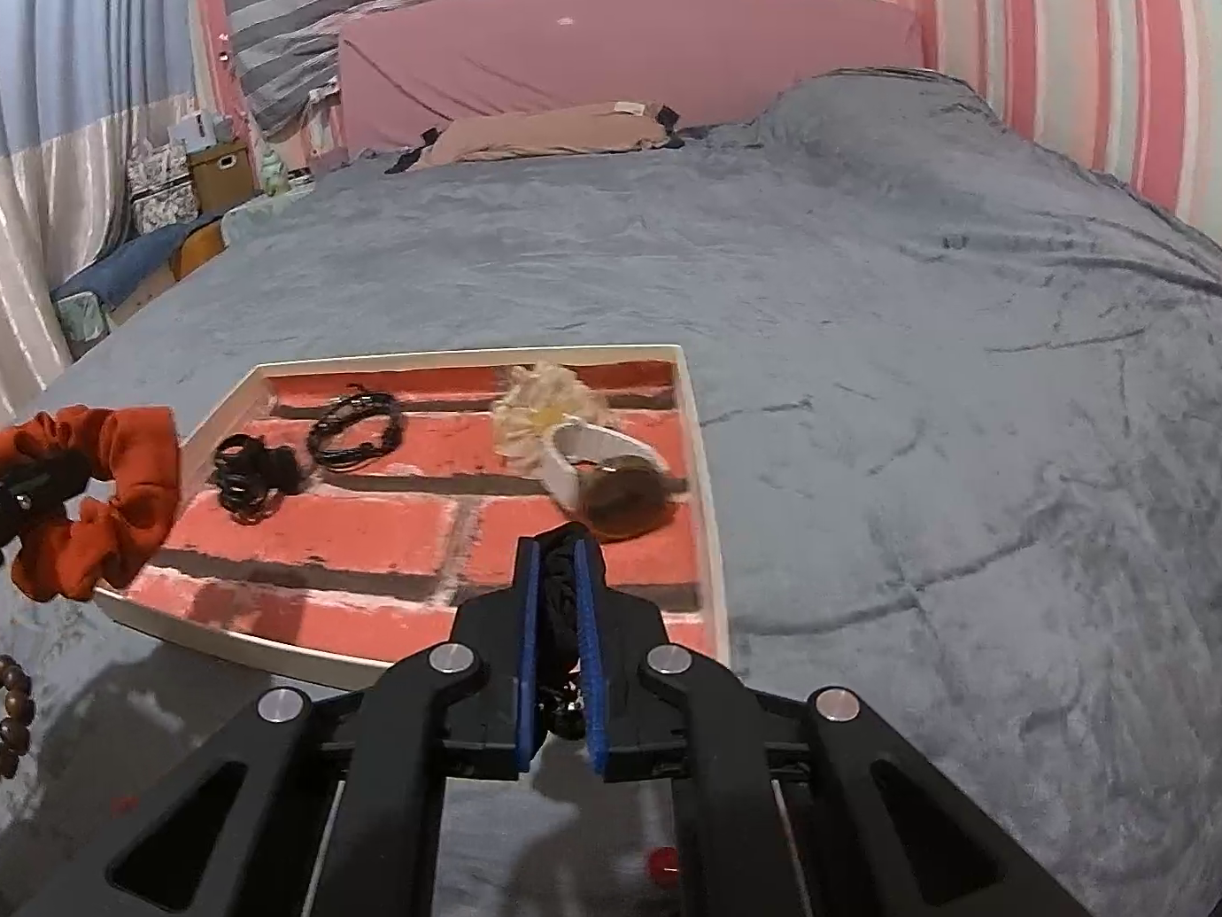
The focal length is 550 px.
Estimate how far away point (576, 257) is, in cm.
61.1
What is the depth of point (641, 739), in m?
0.062
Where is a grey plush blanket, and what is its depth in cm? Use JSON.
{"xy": [975, 380], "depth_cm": 33.2}
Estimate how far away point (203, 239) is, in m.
1.560
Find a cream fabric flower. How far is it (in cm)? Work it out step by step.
Pixel: (547, 392)
Edge pixels: (493, 438), (583, 384)
Size in the image = √((583 - 493)² + (438 - 384)²) = 105 px
Real size ≈ 6.2 cm
Distance from the camera = focal length × real size / size in the image = 550 × 6.2 / 105 = 32.5 cm
